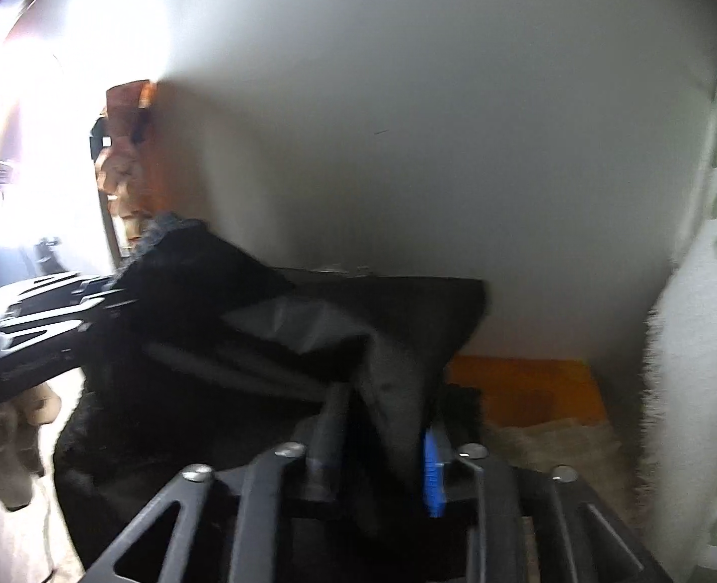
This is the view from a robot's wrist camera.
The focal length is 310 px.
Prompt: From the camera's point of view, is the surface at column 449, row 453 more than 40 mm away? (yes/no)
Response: Yes.

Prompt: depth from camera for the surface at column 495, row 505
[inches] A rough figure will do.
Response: 2 in.

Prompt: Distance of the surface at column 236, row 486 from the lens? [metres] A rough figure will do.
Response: 0.06 m.

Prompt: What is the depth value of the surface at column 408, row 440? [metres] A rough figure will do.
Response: 0.09 m.

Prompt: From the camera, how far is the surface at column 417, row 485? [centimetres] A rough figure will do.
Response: 8 cm.

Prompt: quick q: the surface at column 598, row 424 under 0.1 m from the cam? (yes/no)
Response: No.

